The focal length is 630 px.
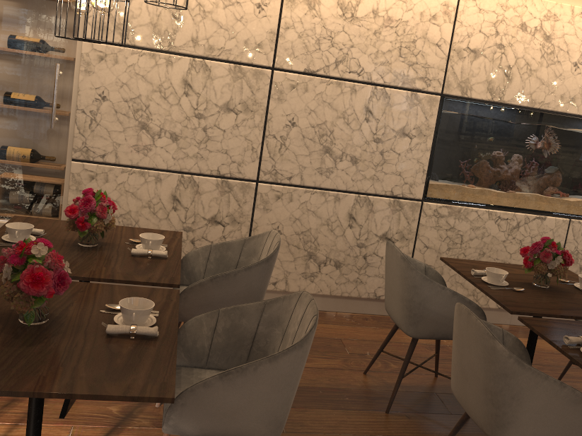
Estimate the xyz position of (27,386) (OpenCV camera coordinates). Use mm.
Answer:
(-723, 461, 1775)

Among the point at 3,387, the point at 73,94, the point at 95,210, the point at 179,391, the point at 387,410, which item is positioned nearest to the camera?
the point at 3,387

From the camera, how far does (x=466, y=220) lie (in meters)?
4.72

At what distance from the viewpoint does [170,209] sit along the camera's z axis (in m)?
4.35

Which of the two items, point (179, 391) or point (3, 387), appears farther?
point (179, 391)

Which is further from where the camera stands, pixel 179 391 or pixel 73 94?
pixel 73 94

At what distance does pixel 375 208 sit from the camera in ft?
15.0

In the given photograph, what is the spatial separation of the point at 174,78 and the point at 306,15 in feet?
3.25

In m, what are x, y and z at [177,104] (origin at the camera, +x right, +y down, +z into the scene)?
(-0.76, -0.76, 4.20)

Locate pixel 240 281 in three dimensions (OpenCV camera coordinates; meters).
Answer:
(-0.24, 0.30, 3.03)

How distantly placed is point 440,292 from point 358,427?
0.80 m

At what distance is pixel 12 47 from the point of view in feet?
13.1

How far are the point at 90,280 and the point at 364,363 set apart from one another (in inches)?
75.6

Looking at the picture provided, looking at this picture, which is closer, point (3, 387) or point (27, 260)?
point (3, 387)

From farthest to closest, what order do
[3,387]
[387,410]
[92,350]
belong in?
[387,410]
[92,350]
[3,387]

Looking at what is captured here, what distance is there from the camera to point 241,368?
6.79 feet

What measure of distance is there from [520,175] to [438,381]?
1.82 meters

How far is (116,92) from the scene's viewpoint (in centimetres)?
412

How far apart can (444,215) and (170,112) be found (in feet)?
7.01

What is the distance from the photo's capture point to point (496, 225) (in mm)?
4776

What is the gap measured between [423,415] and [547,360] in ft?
4.90

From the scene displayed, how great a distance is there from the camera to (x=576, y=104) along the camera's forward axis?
183 inches

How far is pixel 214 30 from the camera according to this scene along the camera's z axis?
412cm
